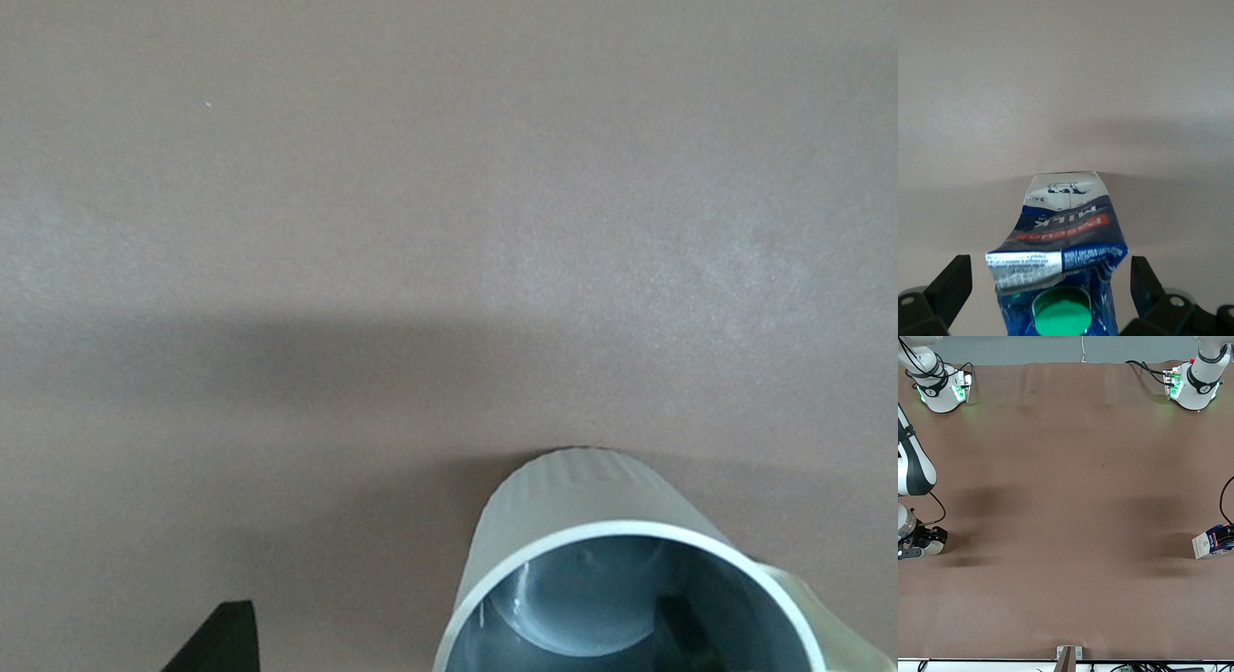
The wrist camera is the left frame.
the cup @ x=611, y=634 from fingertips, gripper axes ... right by 4.9 cm, down by 4.0 cm, forward by 6.2 cm
